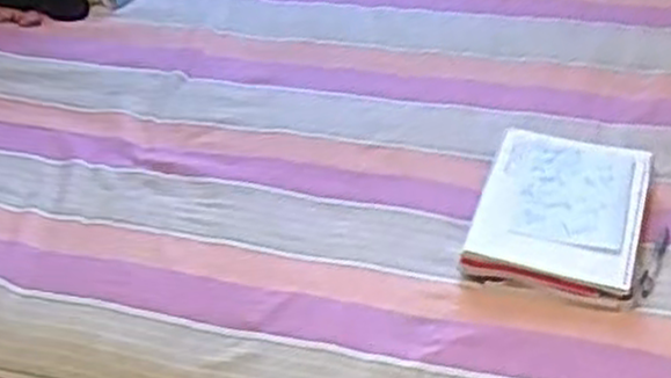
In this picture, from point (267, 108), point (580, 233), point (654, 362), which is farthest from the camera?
point (267, 108)

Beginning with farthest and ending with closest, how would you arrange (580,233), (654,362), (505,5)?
(505,5) → (580,233) → (654,362)

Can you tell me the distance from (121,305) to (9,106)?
630mm

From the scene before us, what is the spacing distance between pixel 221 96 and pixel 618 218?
719 millimetres

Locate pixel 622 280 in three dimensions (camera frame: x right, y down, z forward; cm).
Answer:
(36.9, 11.8, 121.0)

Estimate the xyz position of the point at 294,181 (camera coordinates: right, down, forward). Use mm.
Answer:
(-64, -12, 1436)

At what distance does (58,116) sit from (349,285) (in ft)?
2.33

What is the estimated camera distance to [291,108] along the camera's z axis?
1.60 m

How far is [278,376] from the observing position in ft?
3.86

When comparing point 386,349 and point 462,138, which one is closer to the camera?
point 386,349

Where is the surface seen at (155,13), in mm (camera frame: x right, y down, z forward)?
(-385, -376, 1955)

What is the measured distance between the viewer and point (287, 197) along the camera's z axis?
1.43m

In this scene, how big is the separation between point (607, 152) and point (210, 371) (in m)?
0.66

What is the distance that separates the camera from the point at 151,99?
161.6 centimetres

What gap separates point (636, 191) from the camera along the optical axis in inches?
51.61

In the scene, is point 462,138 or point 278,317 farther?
point 462,138

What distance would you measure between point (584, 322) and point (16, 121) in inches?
43.12

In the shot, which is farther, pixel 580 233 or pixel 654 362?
pixel 580 233

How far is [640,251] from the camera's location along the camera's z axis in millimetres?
1252

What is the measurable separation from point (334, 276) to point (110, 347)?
327mm

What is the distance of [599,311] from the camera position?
119.8 centimetres

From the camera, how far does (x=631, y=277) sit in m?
1.22

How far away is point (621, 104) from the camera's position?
5.187 ft
